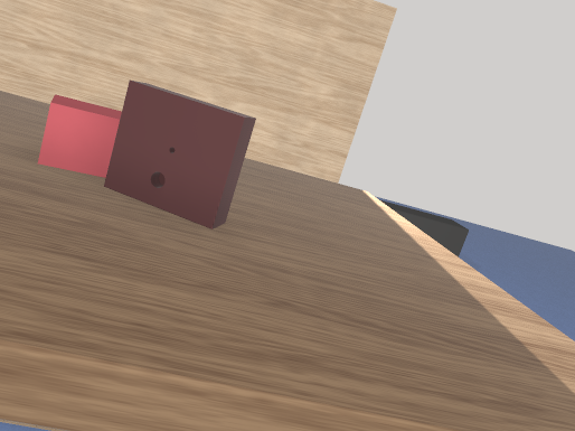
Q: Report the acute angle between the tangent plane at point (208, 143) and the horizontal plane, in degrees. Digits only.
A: 90
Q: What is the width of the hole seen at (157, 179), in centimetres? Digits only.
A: 1.2
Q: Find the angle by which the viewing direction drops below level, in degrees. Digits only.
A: 13
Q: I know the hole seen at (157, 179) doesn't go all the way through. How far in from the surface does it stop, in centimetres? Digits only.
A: 1.2
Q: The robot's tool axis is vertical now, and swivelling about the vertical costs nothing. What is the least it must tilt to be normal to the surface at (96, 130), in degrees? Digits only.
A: 90
